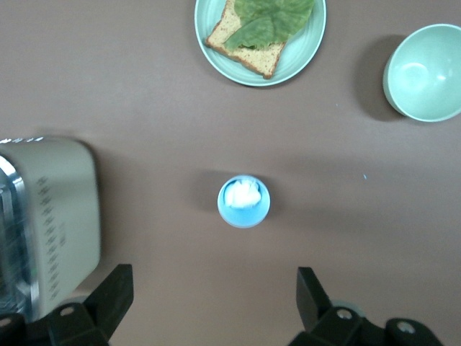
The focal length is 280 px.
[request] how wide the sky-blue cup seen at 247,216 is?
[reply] about 8.3 cm
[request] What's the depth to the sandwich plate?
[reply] about 43.8 cm
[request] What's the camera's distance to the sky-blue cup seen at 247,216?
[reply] about 45.2 cm
